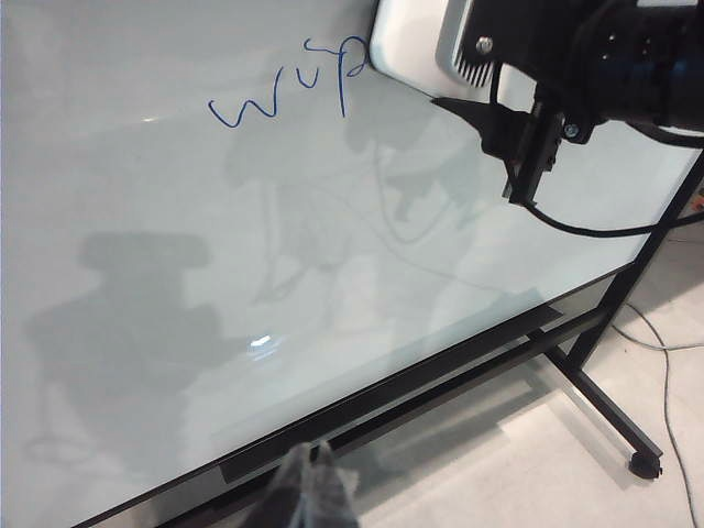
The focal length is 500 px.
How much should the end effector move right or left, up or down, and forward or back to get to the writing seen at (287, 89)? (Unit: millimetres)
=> left by 46; up by 17; forward by 304
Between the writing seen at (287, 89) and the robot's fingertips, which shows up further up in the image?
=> the writing seen at (287, 89)
